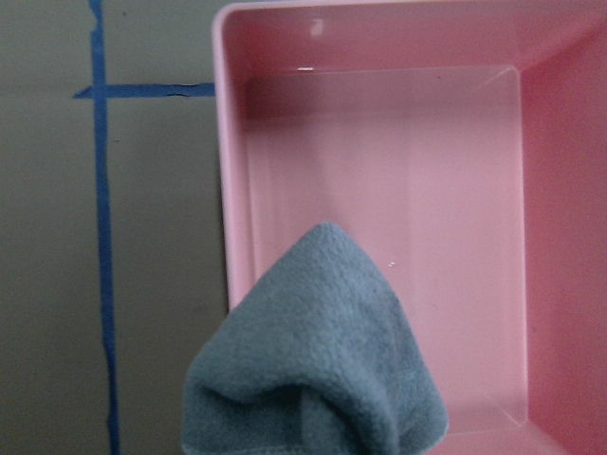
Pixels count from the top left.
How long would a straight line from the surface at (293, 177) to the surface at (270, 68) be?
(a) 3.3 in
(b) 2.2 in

a

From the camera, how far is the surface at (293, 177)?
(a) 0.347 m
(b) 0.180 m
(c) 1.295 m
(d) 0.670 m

a

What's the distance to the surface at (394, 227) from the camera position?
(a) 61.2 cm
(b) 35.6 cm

b

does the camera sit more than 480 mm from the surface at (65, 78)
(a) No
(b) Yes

a

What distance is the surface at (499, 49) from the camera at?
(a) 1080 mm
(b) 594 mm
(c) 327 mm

c

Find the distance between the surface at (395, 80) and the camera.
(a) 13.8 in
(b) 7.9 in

a

